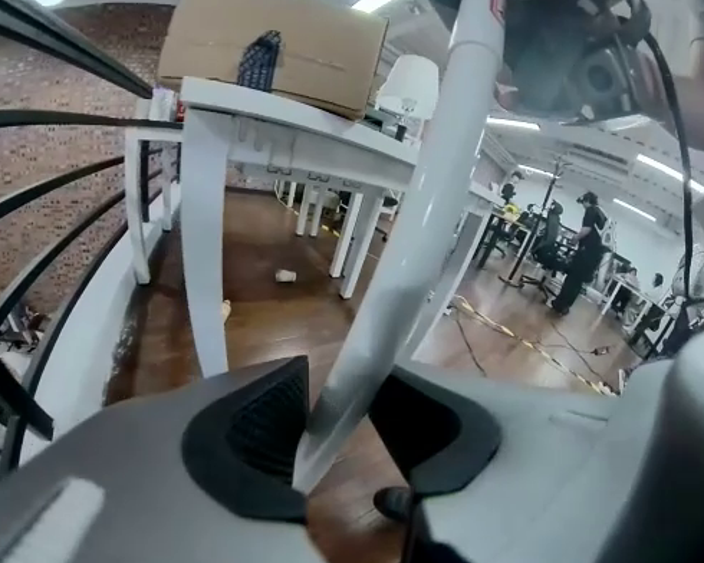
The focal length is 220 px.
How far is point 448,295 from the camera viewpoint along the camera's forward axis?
76.1 cm

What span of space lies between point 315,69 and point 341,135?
82 mm

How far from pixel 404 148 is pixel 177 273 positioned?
4.076 feet

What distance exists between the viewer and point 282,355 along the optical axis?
817 mm

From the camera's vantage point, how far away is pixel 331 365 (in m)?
0.853

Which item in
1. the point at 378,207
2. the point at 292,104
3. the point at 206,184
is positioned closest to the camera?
the point at 292,104

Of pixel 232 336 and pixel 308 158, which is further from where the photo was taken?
pixel 232 336

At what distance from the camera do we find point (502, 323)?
1587 millimetres

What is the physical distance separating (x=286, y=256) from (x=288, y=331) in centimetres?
73.1

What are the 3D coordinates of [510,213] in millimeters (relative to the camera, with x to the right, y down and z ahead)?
(2095, -835, 2439)

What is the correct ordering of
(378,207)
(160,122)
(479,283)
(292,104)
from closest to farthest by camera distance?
1. (292,104)
2. (160,122)
3. (378,207)
4. (479,283)

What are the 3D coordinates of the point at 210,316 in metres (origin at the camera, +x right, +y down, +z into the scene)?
(-0.220, 0.060, 0.302)

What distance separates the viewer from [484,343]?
1296 millimetres

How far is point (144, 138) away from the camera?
19.90 inches

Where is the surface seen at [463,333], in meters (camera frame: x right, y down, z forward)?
(0.711, 0.344, 1.326)

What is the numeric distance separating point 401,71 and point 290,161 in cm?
60.3

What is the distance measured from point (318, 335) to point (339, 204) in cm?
212.1

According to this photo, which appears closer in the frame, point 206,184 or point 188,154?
point 188,154

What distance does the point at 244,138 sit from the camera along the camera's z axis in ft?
0.640

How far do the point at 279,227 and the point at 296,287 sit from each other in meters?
0.994

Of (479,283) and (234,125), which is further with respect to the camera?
(479,283)

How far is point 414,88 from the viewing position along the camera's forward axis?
504mm

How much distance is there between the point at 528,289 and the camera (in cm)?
274.6
